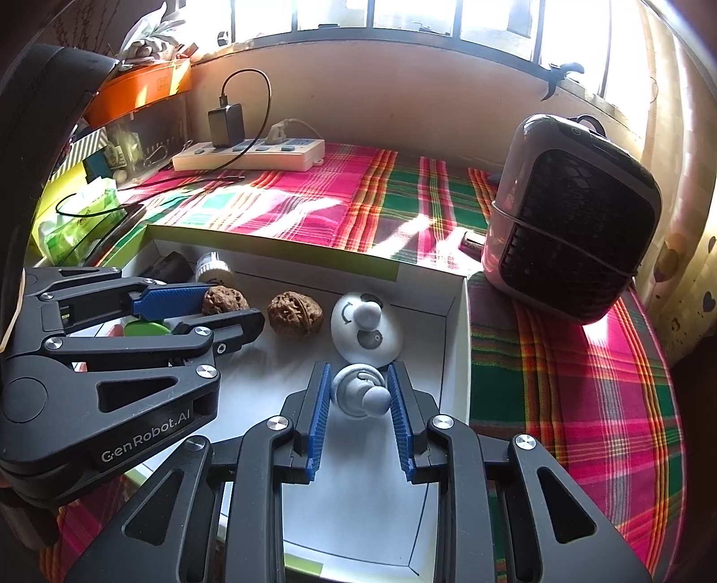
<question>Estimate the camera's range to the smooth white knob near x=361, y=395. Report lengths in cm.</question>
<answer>10.7</answer>
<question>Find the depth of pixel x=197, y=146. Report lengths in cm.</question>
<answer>36.5</answer>
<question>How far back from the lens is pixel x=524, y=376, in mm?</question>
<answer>140</answer>
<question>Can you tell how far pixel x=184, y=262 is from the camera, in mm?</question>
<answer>165</answer>
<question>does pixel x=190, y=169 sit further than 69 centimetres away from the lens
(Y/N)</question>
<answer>N</answer>
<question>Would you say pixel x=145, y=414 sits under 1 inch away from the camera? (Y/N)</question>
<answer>N</answer>
